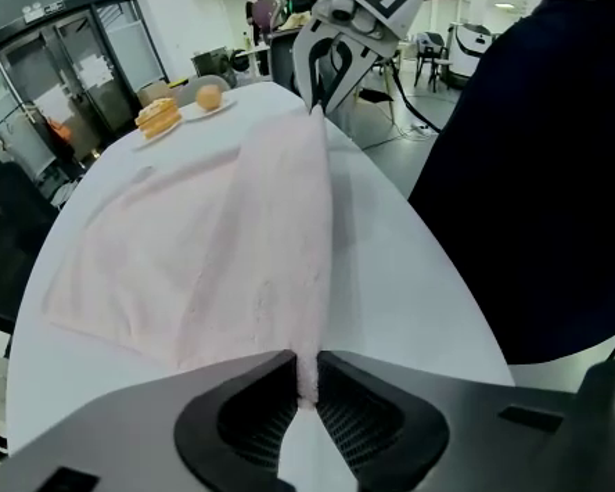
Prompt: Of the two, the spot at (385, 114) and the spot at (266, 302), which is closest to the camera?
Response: That's the spot at (266, 302).

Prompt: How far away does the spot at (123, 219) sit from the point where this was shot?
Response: The depth is 25.3 centimeters.

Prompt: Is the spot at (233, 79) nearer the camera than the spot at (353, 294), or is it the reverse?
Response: The spot at (353, 294) is closer.

